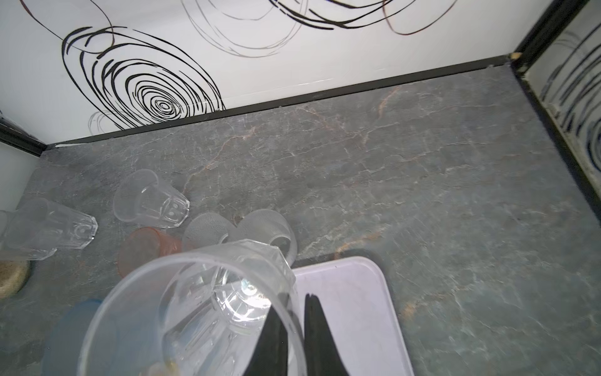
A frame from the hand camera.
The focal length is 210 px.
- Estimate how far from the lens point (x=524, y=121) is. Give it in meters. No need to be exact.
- Approximately 0.34m.
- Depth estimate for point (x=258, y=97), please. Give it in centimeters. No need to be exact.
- Looks like 49cm.
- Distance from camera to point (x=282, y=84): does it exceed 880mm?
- no
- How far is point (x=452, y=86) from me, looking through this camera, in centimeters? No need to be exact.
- Close to 39cm.
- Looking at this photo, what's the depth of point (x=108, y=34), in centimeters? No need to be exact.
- About 38cm from the camera.
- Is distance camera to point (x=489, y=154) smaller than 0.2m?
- no
